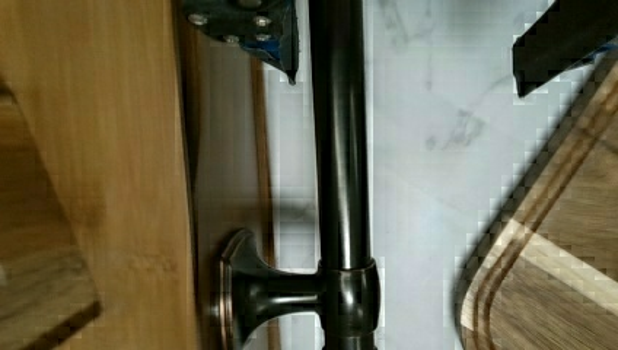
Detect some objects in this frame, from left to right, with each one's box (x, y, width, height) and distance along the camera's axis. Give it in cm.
light wood panel: [0, 0, 198, 350]; 13.8 cm
light wood panel: [0, 92, 99, 258]; 12.8 cm
dark bronze metal bar: [309, 0, 63, 270]; 17.1 cm
wooden cutting board: [458, 55, 160, 295]; 24.2 cm

